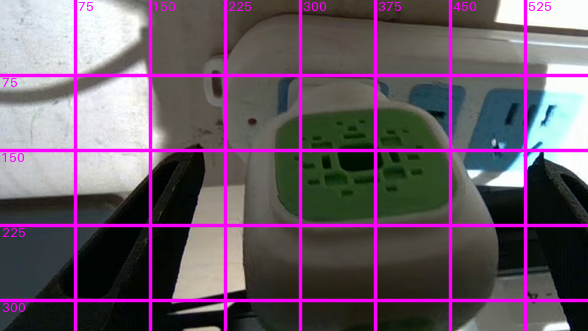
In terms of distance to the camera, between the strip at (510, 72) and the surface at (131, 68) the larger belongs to the surface at (131, 68).
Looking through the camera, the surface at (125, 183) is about 22.9 centimeters away.
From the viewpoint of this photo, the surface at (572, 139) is 16.6 centimeters away.
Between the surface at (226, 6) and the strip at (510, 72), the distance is 10.3 centimeters.
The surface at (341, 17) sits 17.0 centimeters from the camera.
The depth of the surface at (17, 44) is 17.9 centimeters.
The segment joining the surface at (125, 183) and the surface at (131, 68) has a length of 6.6 centimeters.
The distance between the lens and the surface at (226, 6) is 17.0 centimeters.
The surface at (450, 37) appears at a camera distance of 15.9 centimeters.
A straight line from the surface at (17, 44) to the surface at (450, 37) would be 16.0 centimeters long.
